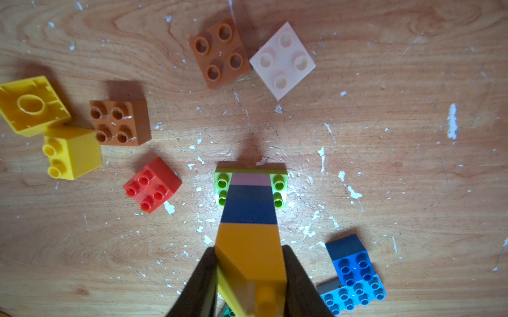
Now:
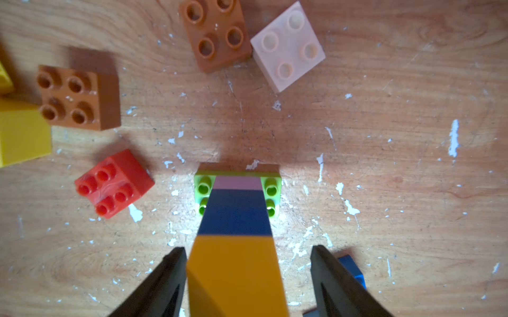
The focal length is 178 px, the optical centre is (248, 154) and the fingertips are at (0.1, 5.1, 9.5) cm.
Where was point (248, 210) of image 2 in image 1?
[258, 203]
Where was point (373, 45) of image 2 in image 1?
[363, 44]
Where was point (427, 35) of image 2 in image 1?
[418, 28]
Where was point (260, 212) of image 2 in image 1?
[268, 204]
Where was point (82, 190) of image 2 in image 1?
[129, 193]
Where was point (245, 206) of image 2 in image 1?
[256, 200]
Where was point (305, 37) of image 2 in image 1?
[296, 52]
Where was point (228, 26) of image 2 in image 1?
[229, 53]
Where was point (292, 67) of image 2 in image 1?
[286, 79]
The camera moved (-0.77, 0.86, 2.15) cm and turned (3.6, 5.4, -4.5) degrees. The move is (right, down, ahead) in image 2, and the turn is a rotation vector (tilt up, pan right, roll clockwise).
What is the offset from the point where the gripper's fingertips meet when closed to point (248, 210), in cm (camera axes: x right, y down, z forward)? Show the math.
Match in image 1: (258, 203)
Lens distortion: small
With the camera's turn undone = (258, 203) rotated by (-3.6, -5.4, 4.5) degrees = (237, 215)
Parallax in x = 237 - 248 = -11 px
Pixels from centre = 237 - 248 = -11 px
Depth = (focal length × move right - pixels from centre × move ahead) / parallax = (178 × (-0.77) - (-11) × 2.15) / (-11) = (-137.06 - (-23.65)) / (-11) = -113.41 / (-11) = 10.3 cm
Right of the camera ≈ 0.0 cm
Down from the camera ≈ 3.0 cm
Offset = (right, down, depth) - fingertips = (0.0, 3.0, 10.3) - (0.1, 5.1, 9.5) = (-0.1, -2.1, 0.8) cm
If I closed now, would that point be between the fingertips? no
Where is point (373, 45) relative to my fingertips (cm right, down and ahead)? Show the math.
Match in image 1: (363, 44)
Lens distortion: small
With the camera's turn undone = (363, 44) rotated by (-3.6, -5.4, 4.5) degrees = (344, 72)
Parallax in x = 344 - 373 = -29 px
Pixels from centre = 344 - 248 = 96 px
Depth = (focal length × move right - pixels from centre × move ahead) / parallax = (178 × (-0.77) - 96 × 2.15) / (-29) = (-137.06 - 206.4) / (-29) = -343.46 / (-29) = 11.8 cm
Right of the camera ≈ 8.3 cm
Down from the camera ≈ -6.8 cm
Offset = (right, down, depth) - fingertips = (8.3, -6.8, 11.8) - (0.1, 5.1, 9.5) = (8.2, -11.9, 2.3) cm
If I closed now, would that point be between the fingertips? no
